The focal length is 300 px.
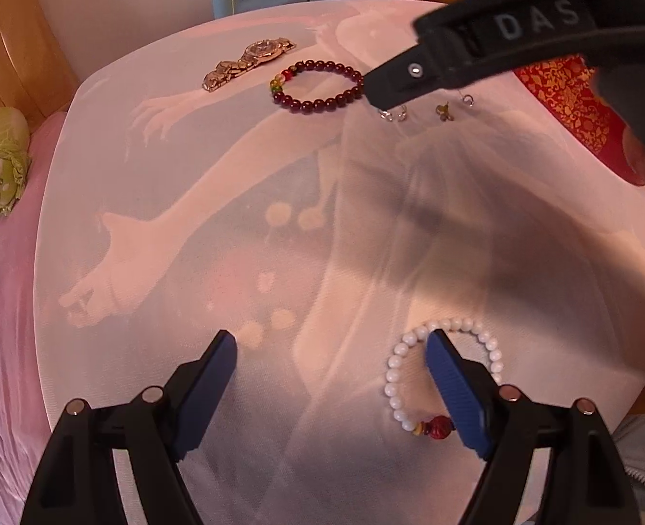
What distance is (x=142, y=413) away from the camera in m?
0.064

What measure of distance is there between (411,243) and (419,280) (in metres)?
0.019

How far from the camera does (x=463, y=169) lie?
0.156m

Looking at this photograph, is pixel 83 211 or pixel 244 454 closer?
pixel 244 454

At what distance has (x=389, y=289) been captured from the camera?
0.130 m

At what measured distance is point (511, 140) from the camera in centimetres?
16.9

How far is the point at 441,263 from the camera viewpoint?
13.5cm

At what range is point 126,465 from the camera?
0.313 feet

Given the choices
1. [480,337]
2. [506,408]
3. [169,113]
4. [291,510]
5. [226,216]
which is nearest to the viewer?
[506,408]

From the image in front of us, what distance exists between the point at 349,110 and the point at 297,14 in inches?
7.06

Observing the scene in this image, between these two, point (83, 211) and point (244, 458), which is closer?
point (244, 458)

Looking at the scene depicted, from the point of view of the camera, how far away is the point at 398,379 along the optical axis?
115mm

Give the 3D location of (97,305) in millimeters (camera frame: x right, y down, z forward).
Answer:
(-122, 24, 124)

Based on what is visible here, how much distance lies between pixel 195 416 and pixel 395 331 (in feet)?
0.287

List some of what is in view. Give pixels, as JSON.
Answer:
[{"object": "white bead bracelet", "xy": [393, 375]}]

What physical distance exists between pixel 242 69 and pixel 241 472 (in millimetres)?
253

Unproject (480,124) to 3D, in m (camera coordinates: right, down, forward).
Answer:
(0.113, -0.099, 0.173)

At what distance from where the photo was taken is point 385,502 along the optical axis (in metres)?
0.095
